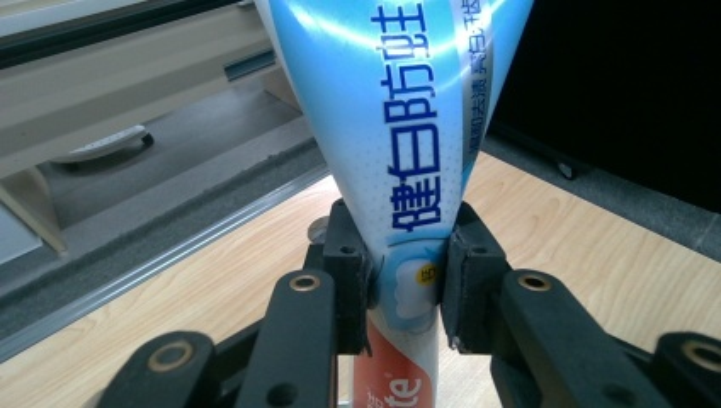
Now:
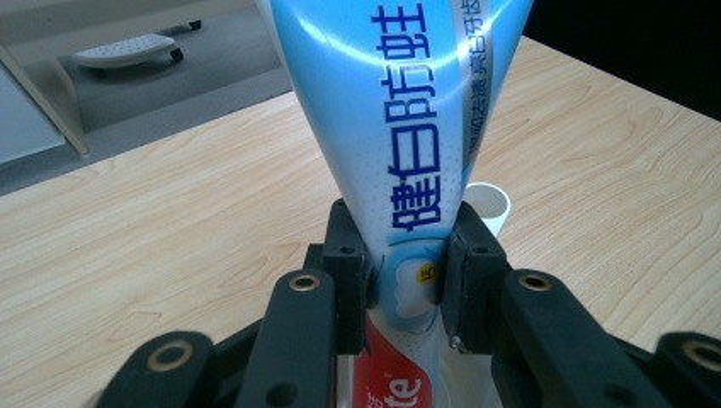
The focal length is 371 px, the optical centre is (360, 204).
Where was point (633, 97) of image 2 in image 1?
[536, 190]
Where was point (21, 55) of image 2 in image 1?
out of view
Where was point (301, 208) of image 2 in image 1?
hidden
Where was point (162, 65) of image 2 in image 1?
[134, 151]
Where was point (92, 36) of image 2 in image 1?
[66, 142]
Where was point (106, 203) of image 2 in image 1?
[105, 352]
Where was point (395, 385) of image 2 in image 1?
moved
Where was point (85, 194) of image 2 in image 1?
[85, 345]
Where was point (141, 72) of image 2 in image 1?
[114, 160]
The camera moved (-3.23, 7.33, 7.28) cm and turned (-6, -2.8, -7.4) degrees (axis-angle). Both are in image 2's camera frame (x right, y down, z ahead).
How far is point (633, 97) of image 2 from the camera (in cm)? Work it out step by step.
In image 1: (536, 190)
Lens distortion: small
Corrected for the turn = (536, 190) rotated by (6, 2.8, 7.4) degrees = (563, 175)
Disparity in y = 175 - 97 = 78 px
Pixels from centre = 175 - 204 = -29 px
Depth = (focal length * move down - pixels from centre * move ahead) / disparity = (371 * 7.33 - (-29) * 7.28) / 78 = (2719.43 - (-211.12)) / 78 = 2930.55 / 78 = 37.6 cm
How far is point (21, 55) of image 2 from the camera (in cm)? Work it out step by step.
In image 1: out of view, so can't triangulate
Depth ≈ 109.0 cm
